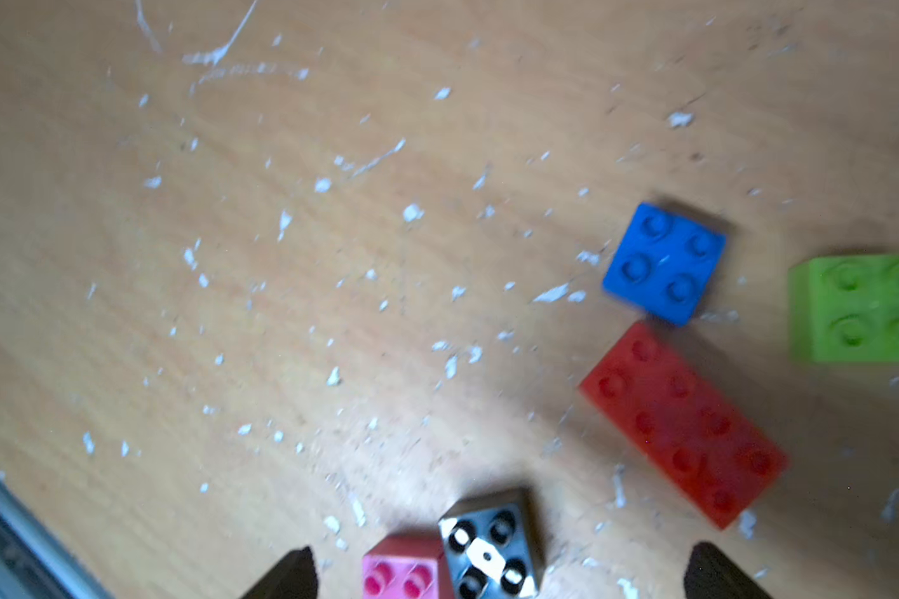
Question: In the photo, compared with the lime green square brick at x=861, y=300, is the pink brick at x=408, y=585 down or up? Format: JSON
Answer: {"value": "down"}

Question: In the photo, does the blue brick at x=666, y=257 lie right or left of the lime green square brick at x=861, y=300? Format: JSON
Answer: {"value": "left"}

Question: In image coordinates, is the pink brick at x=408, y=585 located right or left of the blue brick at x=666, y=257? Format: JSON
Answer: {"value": "left"}

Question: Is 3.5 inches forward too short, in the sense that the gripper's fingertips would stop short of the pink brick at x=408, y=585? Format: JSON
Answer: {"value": false}

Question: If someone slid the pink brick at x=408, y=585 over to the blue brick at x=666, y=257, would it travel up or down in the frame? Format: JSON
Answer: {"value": "up"}

